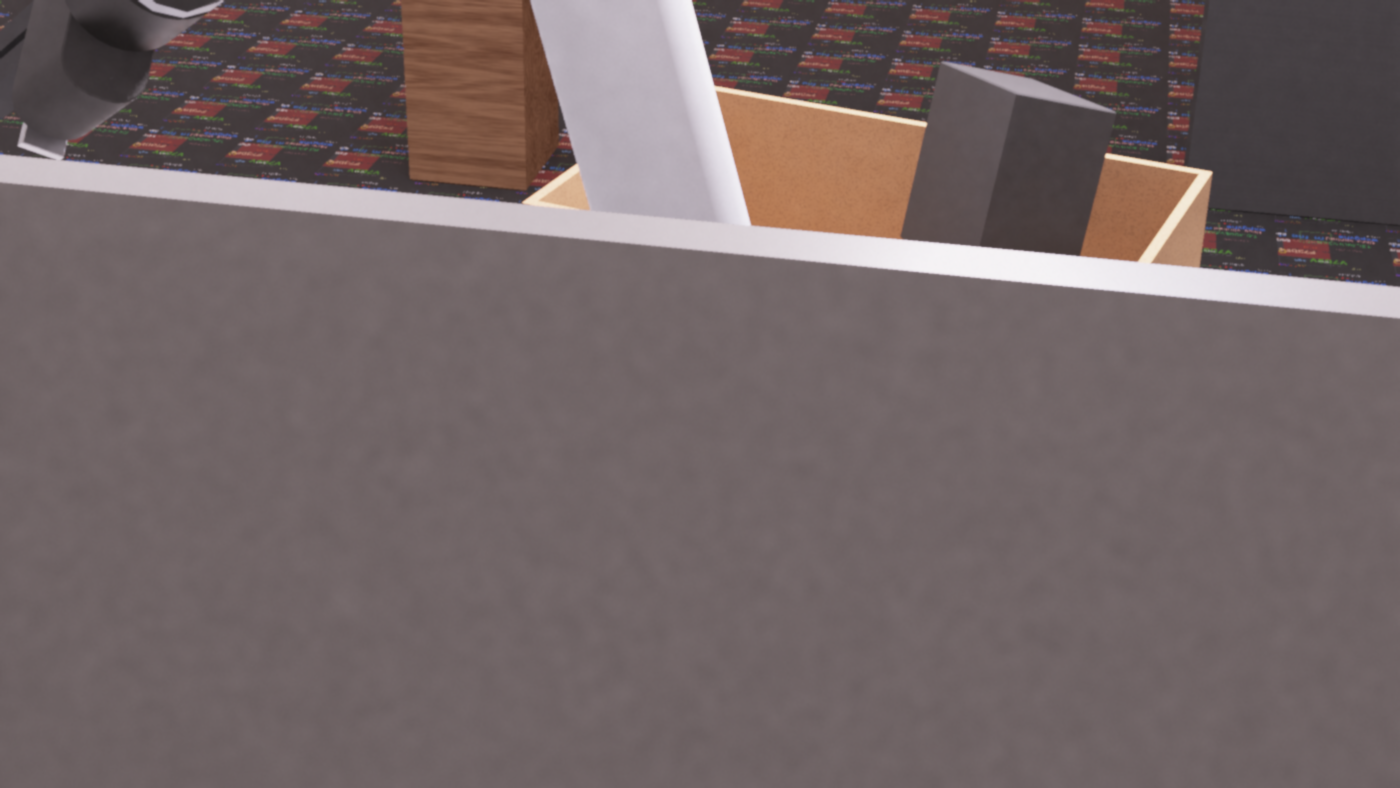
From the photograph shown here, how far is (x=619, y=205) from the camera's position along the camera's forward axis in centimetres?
81.7

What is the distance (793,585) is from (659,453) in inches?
2.26

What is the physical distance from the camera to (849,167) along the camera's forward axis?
1202 mm

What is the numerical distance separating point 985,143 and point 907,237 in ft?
0.334

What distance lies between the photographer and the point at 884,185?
47.14 inches

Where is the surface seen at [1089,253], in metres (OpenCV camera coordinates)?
(0.211, -0.076, 1.162)

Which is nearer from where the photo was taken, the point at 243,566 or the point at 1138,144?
the point at 243,566

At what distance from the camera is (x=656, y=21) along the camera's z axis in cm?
79.8

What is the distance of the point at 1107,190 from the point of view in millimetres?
1142

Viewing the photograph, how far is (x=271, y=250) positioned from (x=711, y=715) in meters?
0.196

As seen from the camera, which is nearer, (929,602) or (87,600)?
(929,602)

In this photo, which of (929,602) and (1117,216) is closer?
(929,602)

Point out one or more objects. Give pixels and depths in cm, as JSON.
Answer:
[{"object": "box", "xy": [1006, 164], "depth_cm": 101.4}]

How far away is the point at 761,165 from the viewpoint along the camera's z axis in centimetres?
122.5

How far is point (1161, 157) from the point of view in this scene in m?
3.507

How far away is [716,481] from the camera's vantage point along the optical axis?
628mm

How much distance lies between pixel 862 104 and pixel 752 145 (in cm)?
252.2

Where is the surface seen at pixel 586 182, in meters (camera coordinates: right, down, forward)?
(-0.044, -0.082, 0.827)
